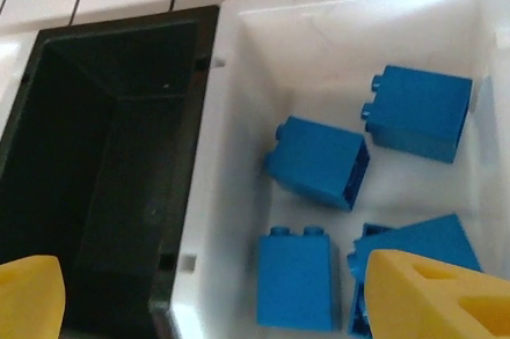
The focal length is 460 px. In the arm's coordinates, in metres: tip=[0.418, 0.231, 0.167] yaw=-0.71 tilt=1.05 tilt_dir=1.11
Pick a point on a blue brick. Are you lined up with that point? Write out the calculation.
Blue brick: pixel (298, 265)
Going straight down, the gripper lands at: (326, 327)
Gap right in the picture ≈ -0.008 m
Gap up in the picture ≈ 0.025 m
Picture right, in the arm's axes = (cos(yaw), sin(yaw)) = (cos(-0.71), sin(-0.71)) = (0.758, -0.652)
Picture up, in the arm's axes = (-sin(yaw), cos(yaw)) = (0.652, 0.758)
Move = gap right × picture right + gap up × picture up = -0.008 × (0.758, -0.652) + 0.025 × (0.652, 0.758) = (0.010, 0.024) m
Target = tip + move = (0.418, 0.231) + (0.010, 0.024) = (0.428, 0.255) m
Length of the move = √(0.010² + 0.024²) = 0.026 m
Lined up (within 0.02 m)? 0.026 ≥ 0.02, so no
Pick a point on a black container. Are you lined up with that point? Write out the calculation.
Black container: pixel (89, 178)
Going straight down, the gripper lands at: (326, 327)
Gap right in the picture ≈ -0.142 m
Gap up in the picture ≈ 0.097 m
Picture right, in the arm's axes = (cos(yaw), sin(yaw)) = (cos(-0.71), sin(-0.71)) = (0.758, -0.652)
Picture up, in the arm's axes = (-sin(yaw), cos(yaw)) = (0.652, 0.758)
Move = gap right × picture right + gap up × picture up = -0.142 × (0.758, -0.652) + 0.097 × (0.652, 0.758) = (-0.044, 0.166) m
Target = tip + move = (0.418, 0.231) + (-0.044, 0.166) = (0.374, 0.397) m
Length of the move = √((-0.044)² + 0.166²) = 0.172 m
Lined up (within 0.02 m)? 0.172 ≥ 0.02, so no
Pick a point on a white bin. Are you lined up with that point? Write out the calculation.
White bin: pixel (298, 52)
Going straight down, the gripper lands at: (326, 327)
Gap right in the picture ≈ 0.008 m (measured parallel to the ground, though from here the point appears left of the landing spot)
Gap up in the picture ≈ 0.126 m
Picture right, in the arm's axes = (cos(yaw), sin(yaw)) = (cos(-0.71), sin(-0.71)) = (0.758, -0.652)
Picture up, in the arm's axes = (-sin(yaw), cos(yaw)) = (0.652, 0.758)
Move = gap right × picture right + gap up × picture up = 0.008 × (0.758, -0.652) + 0.126 × (0.652, 0.758) = (0.088, 0.090) m
Target = tip + move = (0.418, 0.231) + (0.088, 0.090) = (0.506, 0.321) m
Length of the move = √(0.088² + 0.090²) = 0.126 m
Lined up (within 0.02 m)? 0.126 ≥ 0.02, so no
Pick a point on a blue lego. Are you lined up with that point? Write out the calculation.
Blue lego: pixel (416, 115)
Going straight down, the gripper lands at: (326, 327)
Gap right in the picture ≈ 0.055 m
Gap up in the picture ≈ 0.085 m
Picture right, in the arm's axes = (cos(yaw), sin(yaw)) = (cos(-0.71), sin(-0.71)) = (0.758, -0.652)
Picture up, in the arm's axes = (-sin(yaw), cos(yaw)) = (0.652, 0.758)
Move = gap right × picture right + gap up × picture up = 0.055 × (0.758, -0.652) + 0.085 × (0.652, 0.758) = (0.097, 0.029) m
Target = tip + move = (0.418, 0.231) + (0.097, 0.029) = (0.515, 0.260) m
Length of the move = √(0.097² + 0.029²) = 0.101 m
Lined up (within 0.02 m)? 0.101 ≥ 0.02, so no
